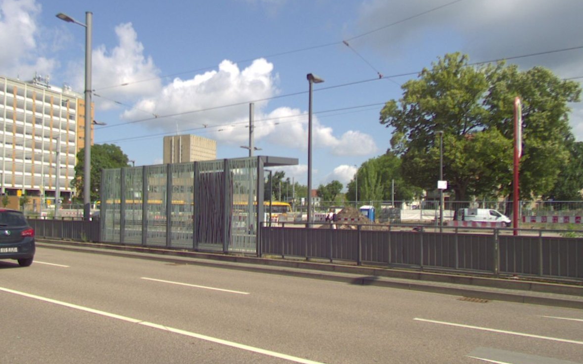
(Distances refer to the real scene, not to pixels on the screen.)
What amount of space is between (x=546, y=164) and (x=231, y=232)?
177ft

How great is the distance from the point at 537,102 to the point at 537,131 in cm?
401

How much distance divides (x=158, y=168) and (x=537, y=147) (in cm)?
5218

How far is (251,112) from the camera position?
27.0 m

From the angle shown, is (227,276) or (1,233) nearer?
(1,233)

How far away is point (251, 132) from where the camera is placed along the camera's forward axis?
27.0m

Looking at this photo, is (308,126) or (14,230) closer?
(14,230)

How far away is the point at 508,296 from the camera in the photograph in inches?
370

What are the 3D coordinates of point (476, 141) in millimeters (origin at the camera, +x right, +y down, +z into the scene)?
(21063, -4432, 61015)

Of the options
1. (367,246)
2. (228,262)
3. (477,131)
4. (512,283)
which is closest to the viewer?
(512,283)

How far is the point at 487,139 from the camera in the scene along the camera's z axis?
190ft

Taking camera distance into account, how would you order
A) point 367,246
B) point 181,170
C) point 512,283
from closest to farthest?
point 512,283, point 367,246, point 181,170

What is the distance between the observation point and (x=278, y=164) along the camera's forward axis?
45.9 feet

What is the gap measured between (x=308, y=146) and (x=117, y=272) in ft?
18.6

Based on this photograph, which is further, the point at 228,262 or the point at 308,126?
the point at 228,262

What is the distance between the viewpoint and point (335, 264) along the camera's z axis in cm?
1224

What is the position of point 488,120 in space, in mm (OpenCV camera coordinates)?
(23132, -7057, 63131)

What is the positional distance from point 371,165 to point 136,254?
41.7m

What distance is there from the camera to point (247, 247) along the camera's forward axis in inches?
525

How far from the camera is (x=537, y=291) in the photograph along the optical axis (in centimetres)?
957

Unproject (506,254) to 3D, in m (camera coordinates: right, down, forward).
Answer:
(4.03, 1.36, 10.05)

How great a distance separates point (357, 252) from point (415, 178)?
55.1m

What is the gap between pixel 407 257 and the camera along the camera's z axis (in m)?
11.0
